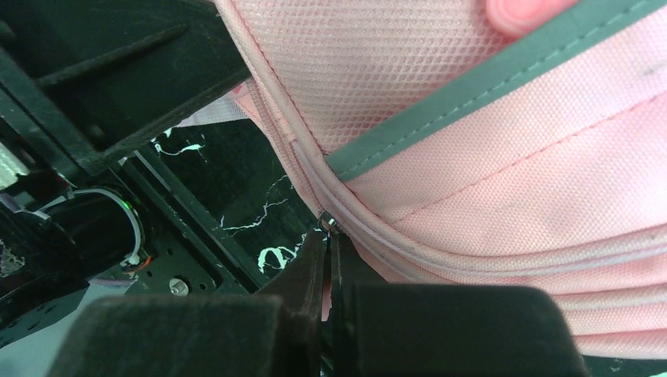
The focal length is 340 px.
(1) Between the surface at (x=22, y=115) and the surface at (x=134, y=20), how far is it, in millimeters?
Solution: 44 mm
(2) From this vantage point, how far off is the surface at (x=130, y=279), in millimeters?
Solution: 326 mm
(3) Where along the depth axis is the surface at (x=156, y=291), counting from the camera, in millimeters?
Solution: 315 mm
